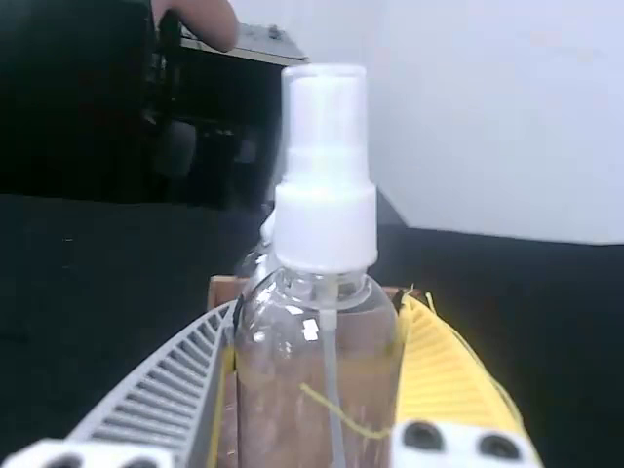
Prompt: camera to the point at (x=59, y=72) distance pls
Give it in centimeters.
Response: 52.3 cm

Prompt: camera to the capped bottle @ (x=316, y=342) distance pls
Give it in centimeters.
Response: 10.5 cm

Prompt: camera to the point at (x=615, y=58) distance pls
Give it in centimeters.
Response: 76.6 cm

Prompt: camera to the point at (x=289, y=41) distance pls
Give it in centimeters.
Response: 194.1 cm

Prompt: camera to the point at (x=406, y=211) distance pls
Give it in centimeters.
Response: 136.6 cm

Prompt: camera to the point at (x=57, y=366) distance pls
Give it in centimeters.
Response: 27.7 cm

